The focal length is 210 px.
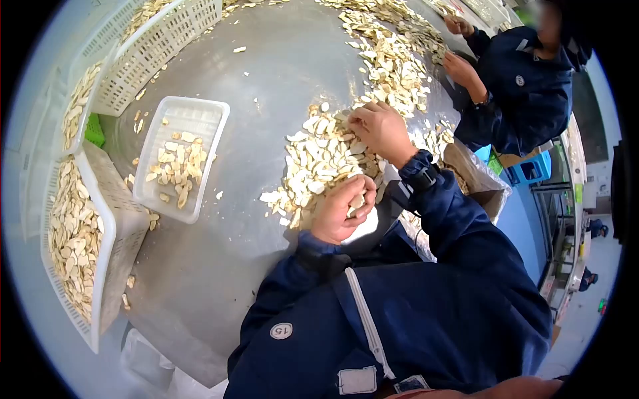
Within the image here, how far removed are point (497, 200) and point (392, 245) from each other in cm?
57.1

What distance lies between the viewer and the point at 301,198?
39.5 cm

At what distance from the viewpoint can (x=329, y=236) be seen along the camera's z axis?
0.354 metres

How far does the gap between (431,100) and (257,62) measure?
0.468m

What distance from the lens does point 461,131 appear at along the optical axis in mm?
575

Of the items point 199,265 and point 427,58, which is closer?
point 199,265

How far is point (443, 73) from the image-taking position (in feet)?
1.554

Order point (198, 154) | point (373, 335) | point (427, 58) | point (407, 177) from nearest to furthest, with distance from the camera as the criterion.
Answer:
point (373, 335)
point (407, 177)
point (198, 154)
point (427, 58)

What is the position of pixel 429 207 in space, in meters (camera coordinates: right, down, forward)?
(0.201, 0.026, 0.317)

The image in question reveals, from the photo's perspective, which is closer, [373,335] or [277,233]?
[373,335]

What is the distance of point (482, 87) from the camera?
36.4 cm

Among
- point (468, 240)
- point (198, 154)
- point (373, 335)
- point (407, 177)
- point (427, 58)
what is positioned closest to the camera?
point (373, 335)

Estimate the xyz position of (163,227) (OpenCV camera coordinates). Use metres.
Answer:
(-0.347, 0.081, 0.376)

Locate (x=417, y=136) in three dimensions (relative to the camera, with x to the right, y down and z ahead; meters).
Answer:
(0.253, -0.137, 0.440)

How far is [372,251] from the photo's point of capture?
40.6 centimetres

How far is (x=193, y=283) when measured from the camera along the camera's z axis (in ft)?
1.216

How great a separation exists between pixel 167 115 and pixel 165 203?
0.216 metres

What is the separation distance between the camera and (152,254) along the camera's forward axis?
362 millimetres

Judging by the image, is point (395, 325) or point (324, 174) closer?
point (395, 325)

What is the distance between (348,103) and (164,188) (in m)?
0.463

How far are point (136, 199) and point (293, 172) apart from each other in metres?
0.389

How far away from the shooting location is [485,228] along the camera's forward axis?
0.808 ft

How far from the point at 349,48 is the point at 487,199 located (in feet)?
2.615
